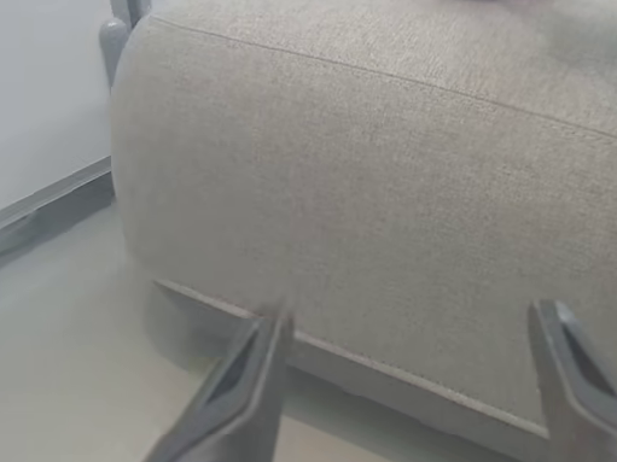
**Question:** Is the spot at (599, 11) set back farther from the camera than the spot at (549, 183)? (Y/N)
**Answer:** Y

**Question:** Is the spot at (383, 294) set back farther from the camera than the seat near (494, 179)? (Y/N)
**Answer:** Y

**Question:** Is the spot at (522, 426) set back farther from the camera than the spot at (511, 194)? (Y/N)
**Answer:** Y

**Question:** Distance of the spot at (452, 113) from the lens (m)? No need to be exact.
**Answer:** 0.33

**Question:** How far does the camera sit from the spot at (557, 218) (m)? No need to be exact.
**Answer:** 0.31

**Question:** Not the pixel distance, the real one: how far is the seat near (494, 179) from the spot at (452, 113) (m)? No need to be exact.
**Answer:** 0.04

